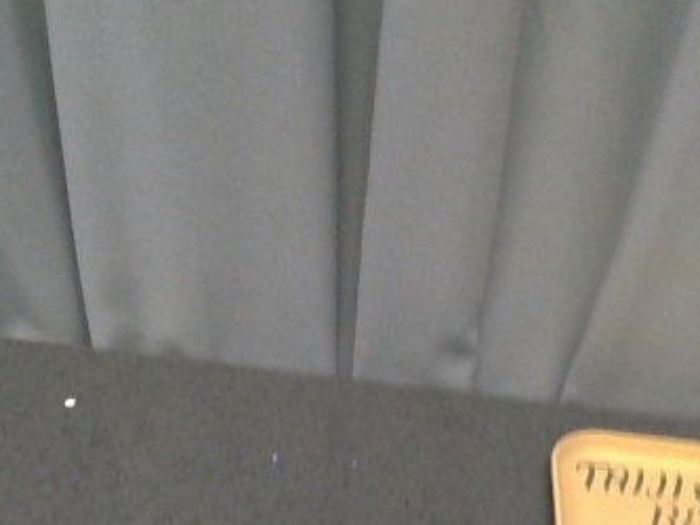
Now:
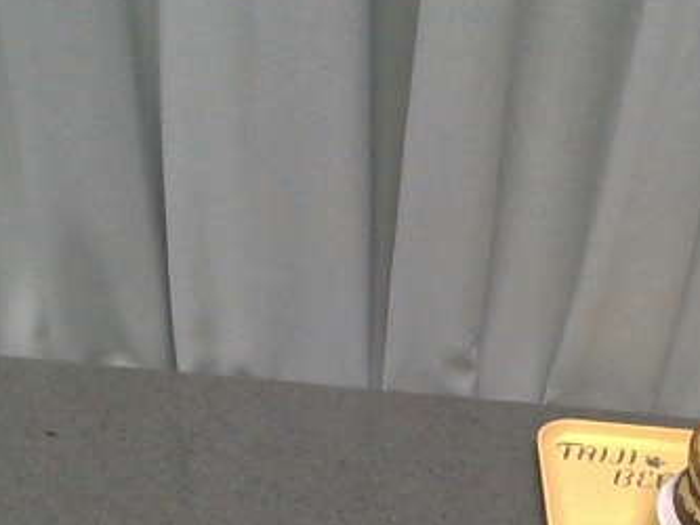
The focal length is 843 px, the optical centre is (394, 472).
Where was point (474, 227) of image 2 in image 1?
[475, 170]
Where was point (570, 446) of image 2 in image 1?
[595, 469]
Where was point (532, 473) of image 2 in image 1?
[543, 509]
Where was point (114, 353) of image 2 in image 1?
[11, 320]
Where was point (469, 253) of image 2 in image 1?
[468, 205]
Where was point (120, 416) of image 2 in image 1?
[4, 413]
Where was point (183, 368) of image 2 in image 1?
[98, 343]
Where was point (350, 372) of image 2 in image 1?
[311, 353]
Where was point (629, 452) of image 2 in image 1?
[673, 479]
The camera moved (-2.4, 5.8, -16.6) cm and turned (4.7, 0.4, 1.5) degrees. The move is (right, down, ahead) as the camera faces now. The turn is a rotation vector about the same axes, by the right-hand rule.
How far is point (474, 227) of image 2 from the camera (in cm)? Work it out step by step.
In image 1: (475, 170)
Lens distortion: small
With the camera's turn undone = (475, 170) rotated by (-4.7, -0.4, -1.5) degrees = (460, 244)
Shift in y = 244 − 227 = 17 px
Pixels from centre = 244 − 472 = -228 px
Depth = (focal length × move down − pixels from centre × move ahead) ÷ shift = (843 × 5.8 − (-228) × (-16.6)) ÷ 17 = (4889.4 − 3784.8) ÷ 17 = 1104.6 ÷ 17 = 65.0 cm
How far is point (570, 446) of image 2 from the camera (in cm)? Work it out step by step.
In image 1: (595, 469)
Lens distortion: small
With the camera's turn undone = (595, 469) rotated by (-4.7, -0.4, -1.5) degrees = (590, 533)
Shift in y = 533 − 446 = 87 px
Pixels from centre = 533 − 472 = 61 px
Depth = (focal length × move down − pixels from centre × move ahead) ÷ shift = (843 × 5.8 − 61 × (-16.6)) ÷ 87 = (4889.4 − (-1012.6)) ÷ 87 = 5902 ÷ 87 = 67.8 cm
